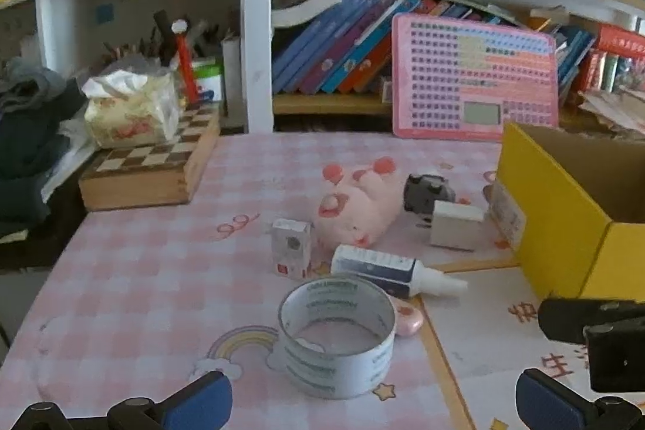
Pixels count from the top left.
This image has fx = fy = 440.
For someone opposite the camera, to bring the tape roll seen at (343, 299) closer to the white block seen at (456, 225), should I say move it to your right or left?
=> left
Which direction, left or right from the camera's perspective, does the white block seen at (456, 225) travel if someone pushes it directly away from the tape roll seen at (343, 299)?
=> right
Stitching this image onto the left end of a panorama, would the chessboard box seen at (163, 174) sit nearer the stitch line than the far edge?
=> no
